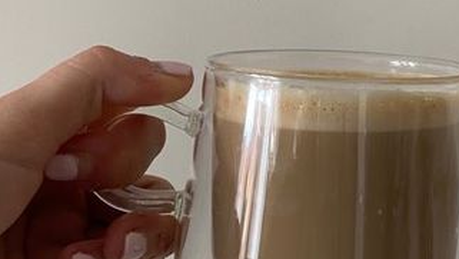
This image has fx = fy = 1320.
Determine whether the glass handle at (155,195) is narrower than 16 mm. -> no
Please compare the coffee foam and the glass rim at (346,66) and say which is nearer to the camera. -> the coffee foam
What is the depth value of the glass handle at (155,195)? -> 400 mm
